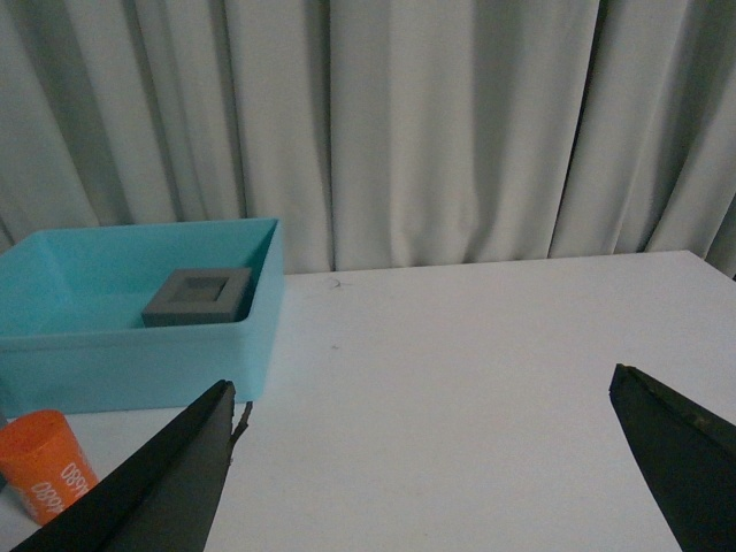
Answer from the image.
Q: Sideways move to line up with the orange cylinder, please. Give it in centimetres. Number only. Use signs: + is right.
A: -24
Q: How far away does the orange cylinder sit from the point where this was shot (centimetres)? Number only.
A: 32
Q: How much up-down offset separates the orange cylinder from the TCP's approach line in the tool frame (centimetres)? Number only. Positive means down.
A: 20
